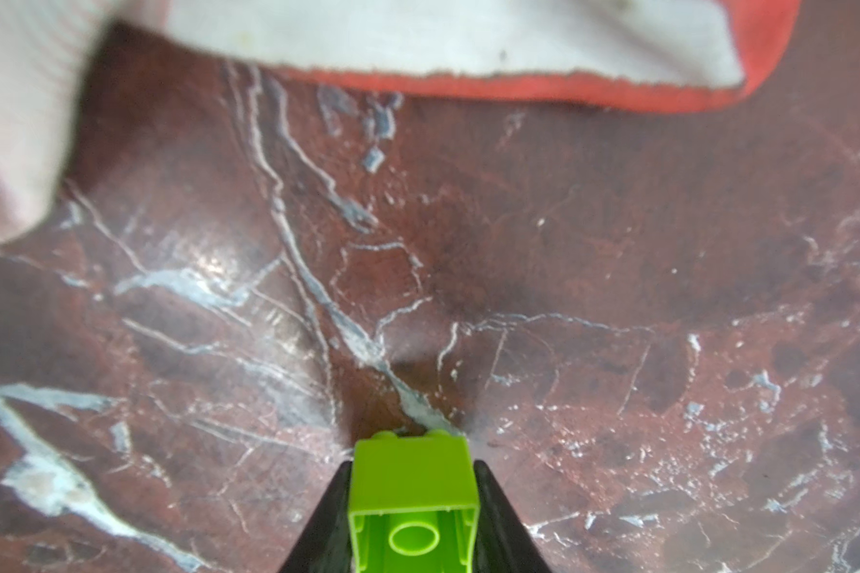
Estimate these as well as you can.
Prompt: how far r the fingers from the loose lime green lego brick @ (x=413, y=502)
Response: 0.020 m.

